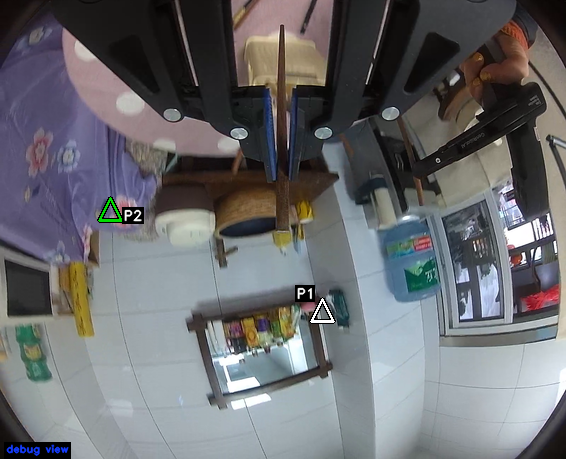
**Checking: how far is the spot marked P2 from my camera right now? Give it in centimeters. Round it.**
59 cm

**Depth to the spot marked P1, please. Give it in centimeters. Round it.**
127 cm

